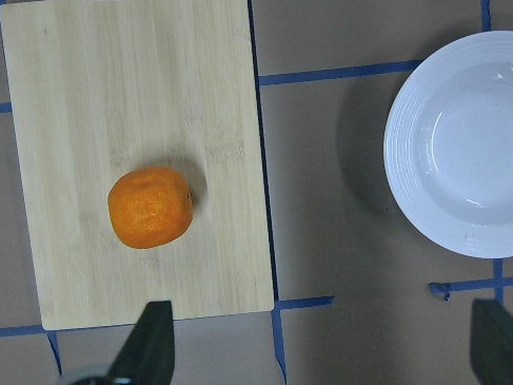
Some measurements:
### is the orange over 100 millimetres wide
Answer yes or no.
no

